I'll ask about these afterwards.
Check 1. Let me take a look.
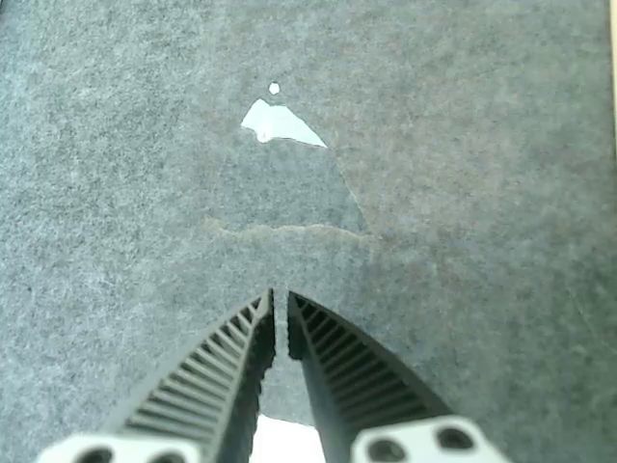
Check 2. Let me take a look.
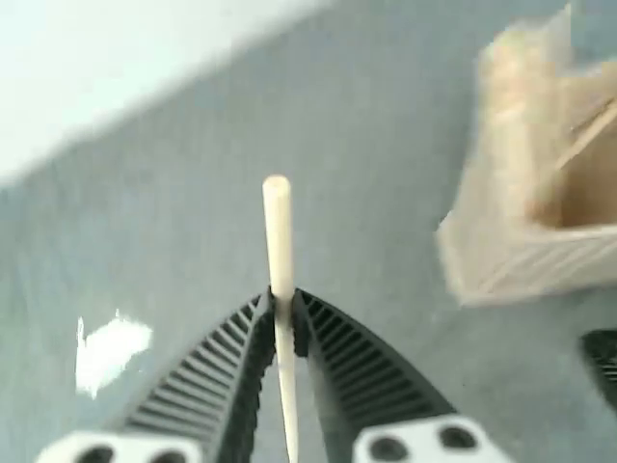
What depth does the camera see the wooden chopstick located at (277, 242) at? 11.1 cm
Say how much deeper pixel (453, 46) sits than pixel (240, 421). 31.7 cm
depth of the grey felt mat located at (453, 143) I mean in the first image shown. 16.9 cm
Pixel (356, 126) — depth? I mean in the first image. 18.2 cm
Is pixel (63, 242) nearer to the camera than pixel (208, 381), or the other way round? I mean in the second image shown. pixel (208, 381)
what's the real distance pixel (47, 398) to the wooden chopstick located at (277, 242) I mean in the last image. 35.7 cm
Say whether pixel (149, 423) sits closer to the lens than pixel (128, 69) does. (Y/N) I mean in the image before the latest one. Y
